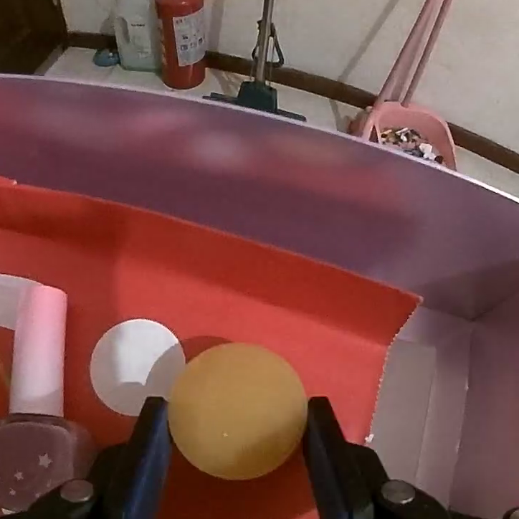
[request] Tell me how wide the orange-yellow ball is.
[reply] 36 mm
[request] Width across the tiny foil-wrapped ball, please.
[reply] tiny foil-wrapped ball not found
